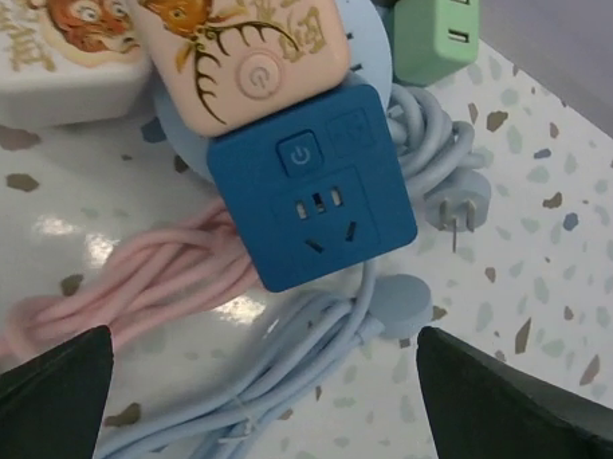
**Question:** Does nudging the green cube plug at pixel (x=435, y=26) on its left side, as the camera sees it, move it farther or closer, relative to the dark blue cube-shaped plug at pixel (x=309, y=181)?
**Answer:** Farther.

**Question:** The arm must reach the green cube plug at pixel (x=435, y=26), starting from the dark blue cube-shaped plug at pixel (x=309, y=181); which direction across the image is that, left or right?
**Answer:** Right.

